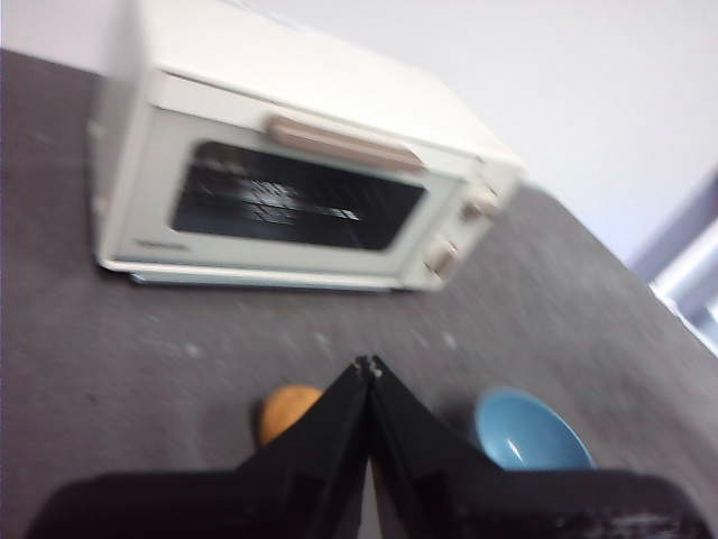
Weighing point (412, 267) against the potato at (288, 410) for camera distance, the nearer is the potato at (288, 410).
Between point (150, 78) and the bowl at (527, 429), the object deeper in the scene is the bowl at (527, 429).
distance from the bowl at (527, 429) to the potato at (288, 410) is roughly twenty-five centimetres
